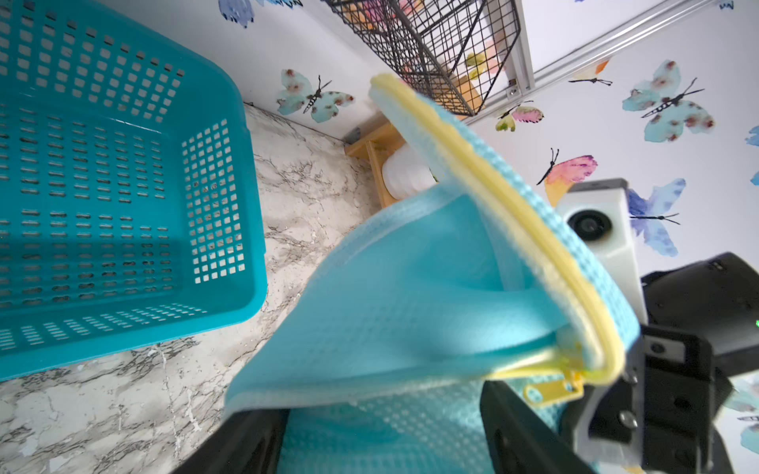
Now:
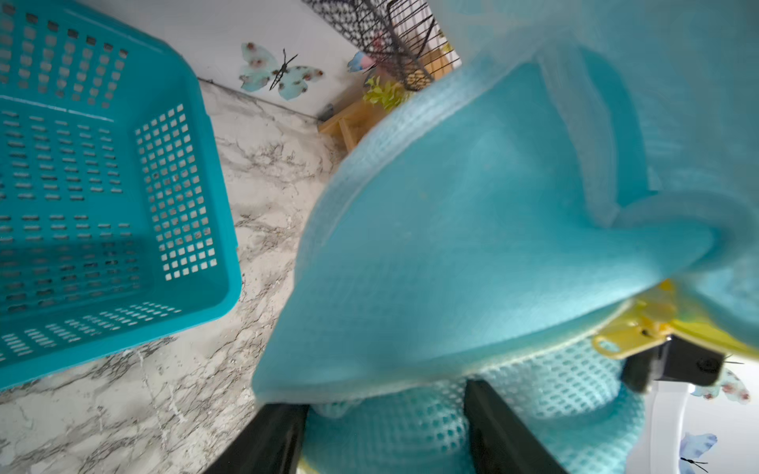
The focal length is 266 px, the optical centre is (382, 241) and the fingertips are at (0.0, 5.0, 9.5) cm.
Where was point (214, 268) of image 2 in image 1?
[241, 273]
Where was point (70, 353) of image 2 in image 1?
[96, 343]
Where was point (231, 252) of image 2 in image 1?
[259, 260]
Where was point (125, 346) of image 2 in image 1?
[148, 342]
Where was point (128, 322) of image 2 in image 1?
[157, 318]
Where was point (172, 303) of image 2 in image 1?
[198, 305]
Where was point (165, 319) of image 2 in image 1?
[190, 318]
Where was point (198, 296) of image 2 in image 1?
[224, 298]
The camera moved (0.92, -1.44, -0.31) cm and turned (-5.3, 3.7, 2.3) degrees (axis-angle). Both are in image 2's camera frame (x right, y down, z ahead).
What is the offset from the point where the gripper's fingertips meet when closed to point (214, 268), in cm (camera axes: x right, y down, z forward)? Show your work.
In image 1: (241, 273)
Lens distortion: small
Without the rotation = (241, 273) rotated by (5.3, -3.7, -2.3) degrees = (220, 255)
Disparity in y = 255 - 268 = -13 px
Pixels from centre = 255 - 241 = 14 px
Depth = (focal length * move down - pixels from centre * move ahead) / disparity = (266 * (-1.44) - 14 * (-0.31)) / (-13) = (-383.04 - (-4.34)) / (-13) = -378.7 / (-13) = 29.1 cm
Right of the camera ~ -18.5 cm
Down from the camera ~ 2.8 cm
From the fingertips = (right, down, depth) - fingertips = (-18.5, 2.8, 29.1) - (0.0, 5.0, 9.5) = (-18.5, -2.2, 19.6) cm
Would closing now pinch that exact spot? no
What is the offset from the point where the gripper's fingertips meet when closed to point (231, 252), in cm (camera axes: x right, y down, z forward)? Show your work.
In image 1: (259, 260)
Lens distortion: small, but non-square pixels can throw off triangulation
Depth by eye ~ 28.2 cm
Right of the camera = (x - centre x) * depth / focal length = (231 - 382) * 28.2 / 266 = -16.0 cm
Down from the camera = (y - centre y) * depth / focal length = (252 - 241) * 28.2 / 266 = 1.2 cm
From the fingertips = (right, down, depth) - fingertips = (-16.0, 1.2, 28.2) - (0.0, 5.0, 9.5) = (-16.0, -3.8, 18.7) cm
Would closing now pinch that exact spot? no
